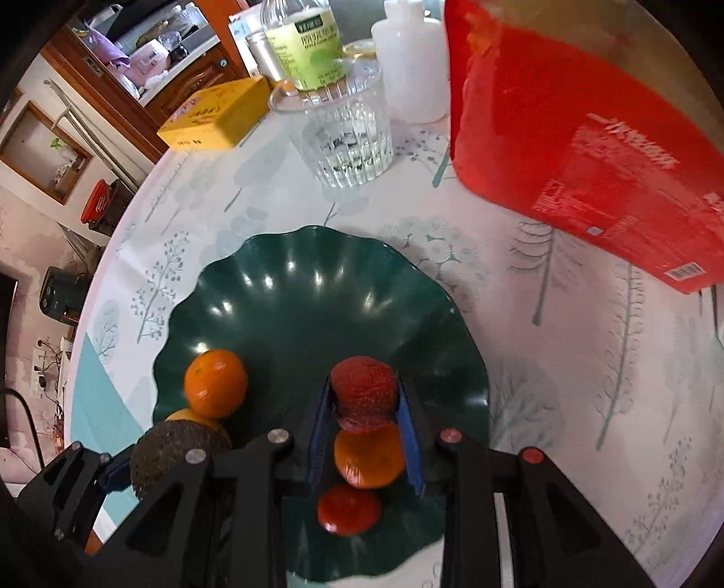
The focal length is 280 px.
> How far does the camera sit from the red bumpy lychee at pixel column 364, row 391? Use a full sentence.
From where the picture was taken, the red bumpy lychee at pixel column 364, row 391 is about 10.4 cm away.
> How far does the camera sit from the plate at pixel column 294, row 290? Use a full sentence.
From where the picture was taken, the plate at pixel column 294, row 290 is about 18.2 cm away.
> How far does the camera sit from the tomato at pixel column 349, row 509? Use a full sentence.
From where the picture was taken, the tomato at pixel column 349, row 509 is about 12.3 cm away.
> How far does the camera sit from the surface at column 359, row 112? Use a full sentence.
From where the picture was taken, the surface at column 359, row 112 is about 14.8 cm away.
> How far does the camera sit from the surface at column 540, row 332? Use a full sentence.
From where the picture was taken, the surface at column 540, row 332 is about 15.4 cm away.
> How far does the camera sit from the surface at column 429, row 438? Use a full sentence.
From where the picture was taken, the surface at column 429, row 438 is about 7.9 cm away.
> Tell me the distance from the viewpoint to the surface at column 458, row 93. Use a full sentence.
The camera is separated from the surface at column 458, row 93 by 11.2 cm.
